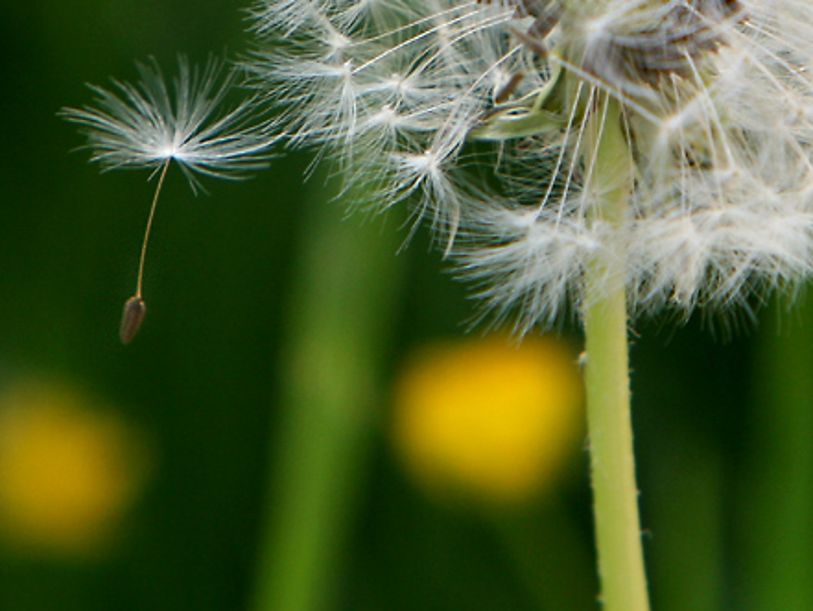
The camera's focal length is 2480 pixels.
Measured from the camera, the blurred yellow flower located at <489, 418> is 0.283 m away.
As far as I can tell, the surface at <59, 453> is 0.326 m from the camera.
In this image, the depth of the surface at <96, 449> is roughly 0.328 m.
The photo places the surface at <548, 74> at a depth of 0.140 m.
The surface at <522, 432> appears at a camera distance of 0.283 m.
A string stretched from the surface at <96, 449> to the blurred yellow flower located at <489, 418> would measure 0.068 m.
